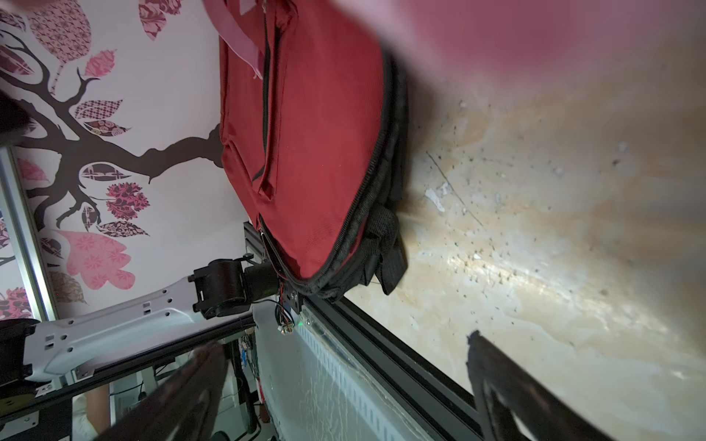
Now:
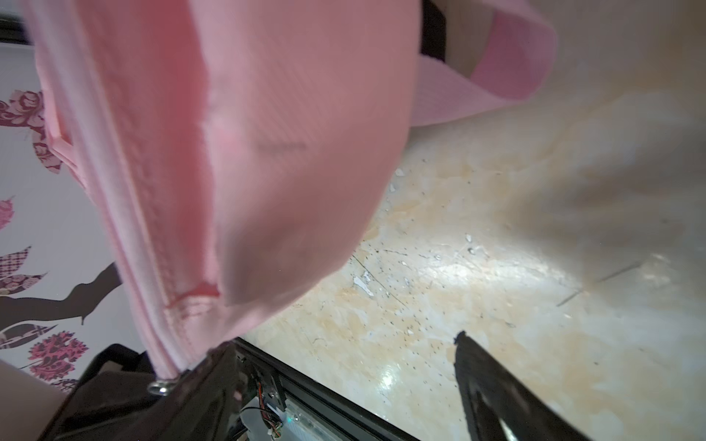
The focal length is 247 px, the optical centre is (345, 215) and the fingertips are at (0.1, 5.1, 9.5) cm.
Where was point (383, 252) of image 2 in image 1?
[479, 161]
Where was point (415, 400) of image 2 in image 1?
[451, 329]
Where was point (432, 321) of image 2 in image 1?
[514, 247]
